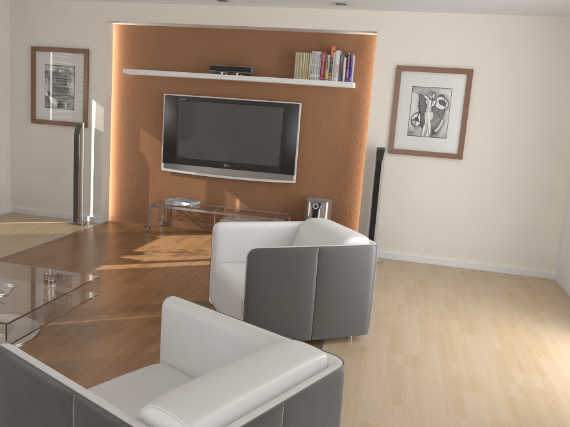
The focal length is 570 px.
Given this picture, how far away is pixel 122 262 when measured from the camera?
5.12 meters

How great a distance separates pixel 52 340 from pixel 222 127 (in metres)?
3.47

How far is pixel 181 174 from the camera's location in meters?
6.62

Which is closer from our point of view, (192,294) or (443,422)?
(443,422)

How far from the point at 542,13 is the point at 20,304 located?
195 inches

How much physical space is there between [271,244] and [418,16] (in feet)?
9.72

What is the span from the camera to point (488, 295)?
4994mm

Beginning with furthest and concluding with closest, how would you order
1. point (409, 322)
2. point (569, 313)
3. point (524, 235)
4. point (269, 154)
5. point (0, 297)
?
1. point (269, 154)
2. point (524, 235)
3. point (569, 313)
4. point (409, 322)
5. point (0, 297)

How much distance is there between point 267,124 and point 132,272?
2305 millimetres

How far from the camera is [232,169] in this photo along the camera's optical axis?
21.0 feet

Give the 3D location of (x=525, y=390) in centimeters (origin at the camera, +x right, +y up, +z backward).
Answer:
(136, -100, -325)

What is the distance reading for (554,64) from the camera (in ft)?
17.7

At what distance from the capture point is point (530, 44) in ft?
17.7

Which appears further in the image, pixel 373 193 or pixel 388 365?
pixel 373 193

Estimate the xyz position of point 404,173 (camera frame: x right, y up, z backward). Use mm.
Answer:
(1232, 415, -5845)

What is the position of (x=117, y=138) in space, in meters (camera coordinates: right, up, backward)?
(-2.00, 0.90, -6.71)

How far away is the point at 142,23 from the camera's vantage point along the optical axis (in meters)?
6.25

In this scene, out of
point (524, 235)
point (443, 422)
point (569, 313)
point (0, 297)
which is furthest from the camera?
point (524, 235)

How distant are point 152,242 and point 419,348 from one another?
3.22 m

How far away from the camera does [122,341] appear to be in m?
3.47

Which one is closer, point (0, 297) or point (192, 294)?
point (0, 297)

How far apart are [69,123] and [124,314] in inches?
135

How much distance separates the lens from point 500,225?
5735mm
